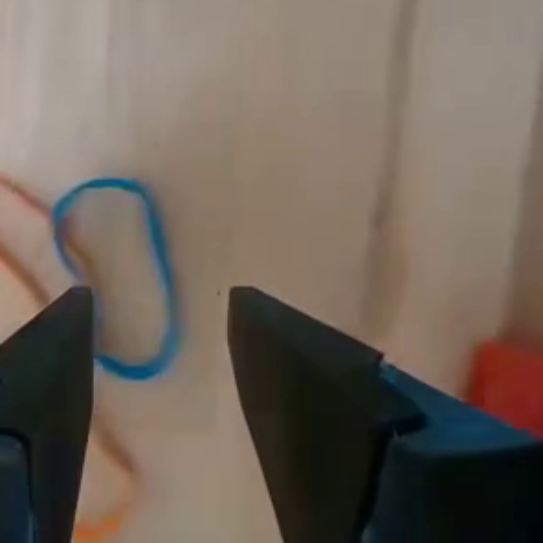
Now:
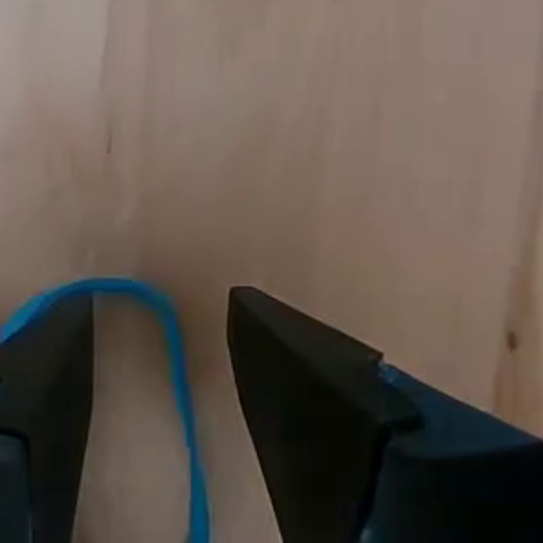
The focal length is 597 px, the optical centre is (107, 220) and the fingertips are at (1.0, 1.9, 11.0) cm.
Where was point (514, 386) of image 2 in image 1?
[382, 257]
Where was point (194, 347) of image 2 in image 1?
[168, 225]
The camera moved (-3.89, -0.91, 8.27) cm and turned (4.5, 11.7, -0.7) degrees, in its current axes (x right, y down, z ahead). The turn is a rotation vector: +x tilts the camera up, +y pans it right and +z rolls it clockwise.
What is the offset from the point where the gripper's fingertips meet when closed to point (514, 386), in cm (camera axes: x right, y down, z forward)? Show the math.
Same point in image 1: (382, 257)
Lens distortion: small
Corrected for the turn = (382, 257) rotated by (-4.5, -11.7, 0.7) degrees = (246, 303)
Disparity in x = 246 - 514 = -268 px
Pixels from centre = 246 - 107 = 139 px
Depth = (focal length × move right - pixels from centre × move ahead) / disparity = (597 × (-3.89) - 139 × 8.27) / (-268) = (-2322.33 - 1149.53) / (-268) = -3471.86 / (-268) = 13.0 cm
Right of the camera = (x - centre x) × depth / focal length = (514 - 107) × 13.0 / 597 = 8.9 cm
Down from the camera = (y - centre y) × depth / focal length = (386 - 220) × 13.0 / 597 = 3.6 cm
From the fingertips = (right, down, depth) - fingertips = (8.9, 3.6, 13.0) - (1.0, 1.9, 11.0) = (7.9, 1.7, 2.0) cm
Would closing now pinch that exact spot? no
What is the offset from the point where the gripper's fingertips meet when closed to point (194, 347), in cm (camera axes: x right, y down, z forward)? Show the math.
Same point in image 1: (168, 225)
Lens distortion: small
Corrected for the turn = (168, 225) rotated by (-4.5, -11.7, 0.7) degrees = (45, 272)
Disparity in x = 45 - 194 = -149 px
Pixels from centre = 45 - 107 = -62 px
Depth = (focal length × move right - pixels from centre × move ahead) / disparity = (597 × (-3.89) - (-62) × 8.27) / (-149) = (-2322.33 - (-512.74)) / (-149) = -1809.59 / (-149) = 12.1 cm
Right of the camera = (x - centre x) × depth / focal length = (194 - 107) × 12.1 / 597 = 1.8 cm
Down from the camera = (y - centre y) × depth / focal length = (347 - 220) × 12.1 / 597 = 2.6 cm
From the fingertips = (right, down, depth) - fingertips = (1.8, 2.6, 12.1) - (1.0, 1.9, 11.0) = (0.8, 0.7, 1.1) cm
Would closing now pinch that exact spot? maybe
